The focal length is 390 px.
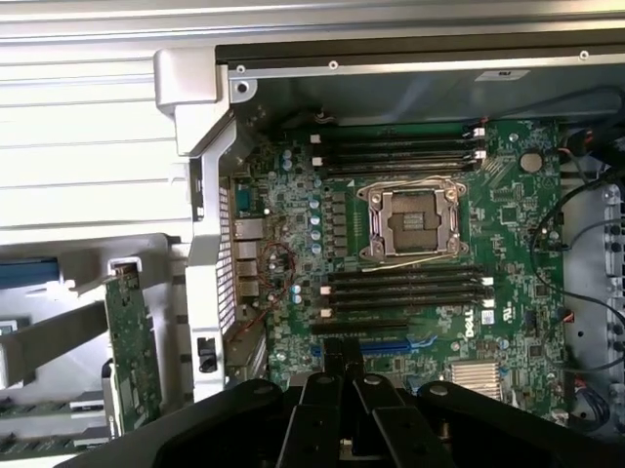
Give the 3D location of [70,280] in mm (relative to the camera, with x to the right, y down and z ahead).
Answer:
(-215, 37, 340)

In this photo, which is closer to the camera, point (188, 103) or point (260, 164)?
point (188, 103)

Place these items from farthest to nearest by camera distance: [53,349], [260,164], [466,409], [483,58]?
[260,164], [53,349], [483,58], [466,409]

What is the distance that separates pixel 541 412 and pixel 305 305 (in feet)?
0.82

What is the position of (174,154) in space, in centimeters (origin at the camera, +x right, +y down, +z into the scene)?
(-13.4, -8.2, 37.4)

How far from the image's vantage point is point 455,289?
14.10 inches

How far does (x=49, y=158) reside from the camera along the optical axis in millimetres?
375

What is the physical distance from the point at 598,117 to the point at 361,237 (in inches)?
9.14

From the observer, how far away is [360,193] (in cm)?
35.8

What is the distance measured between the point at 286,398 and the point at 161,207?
1.025 feet

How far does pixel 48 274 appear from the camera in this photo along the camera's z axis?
0.32 m

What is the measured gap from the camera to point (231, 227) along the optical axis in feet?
1.07

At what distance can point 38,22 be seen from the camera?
37.0cm

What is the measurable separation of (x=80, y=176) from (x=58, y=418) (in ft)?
0.78

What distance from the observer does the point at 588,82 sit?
10.01 inches

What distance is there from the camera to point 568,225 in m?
0.36

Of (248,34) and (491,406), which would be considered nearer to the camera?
(491,406)

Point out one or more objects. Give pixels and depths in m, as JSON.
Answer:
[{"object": "motherboard", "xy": [294, 175], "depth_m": 0.358}, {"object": "bare CPU socket", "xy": [410, 222], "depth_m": 0.357}, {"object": "ram", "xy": [48, 406], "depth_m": 0.367}, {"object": "upright expansion card", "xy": [132, 341], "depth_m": 0.321}]
